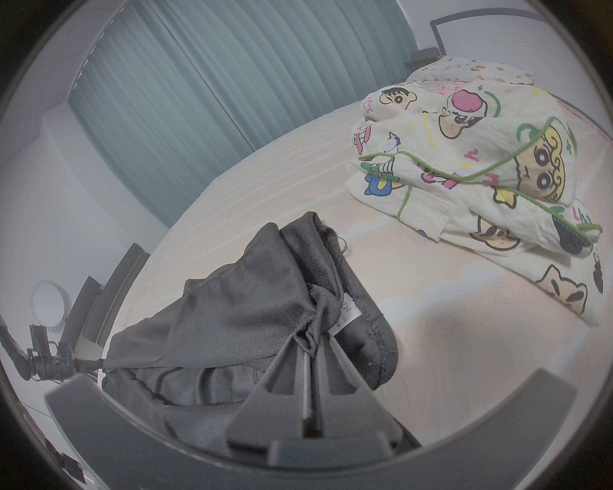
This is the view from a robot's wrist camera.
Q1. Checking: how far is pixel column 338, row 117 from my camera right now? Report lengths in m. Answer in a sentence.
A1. The camera is separated from pixel column 338, row 117 by 0.580 m.

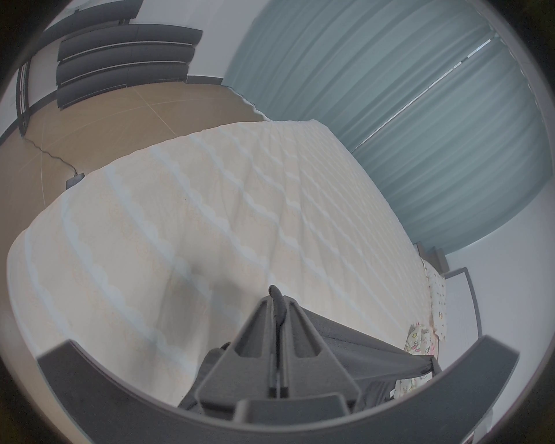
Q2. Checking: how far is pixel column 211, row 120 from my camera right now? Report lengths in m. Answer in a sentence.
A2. The camera is separated from pixel column 211, row 120 by 1.024 m.

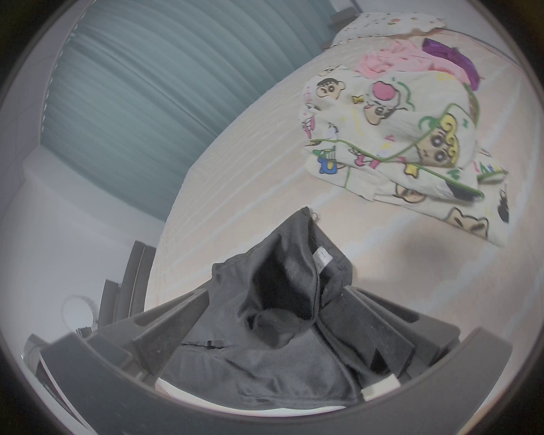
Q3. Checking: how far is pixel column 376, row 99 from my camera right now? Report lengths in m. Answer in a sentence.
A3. The camera is separated from pixel column 376, row 99 by 0.107 m.

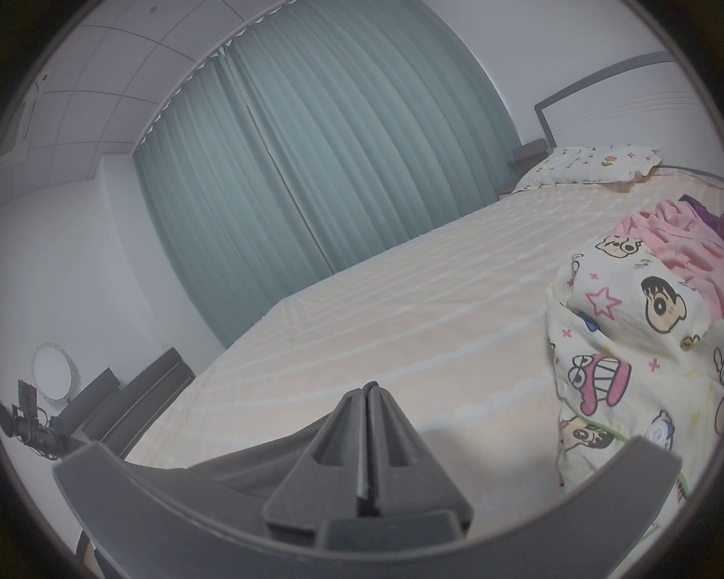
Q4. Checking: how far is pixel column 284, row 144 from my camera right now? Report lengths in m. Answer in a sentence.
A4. The camera is separated from pixel column 284, row 144 by 1.137 m.

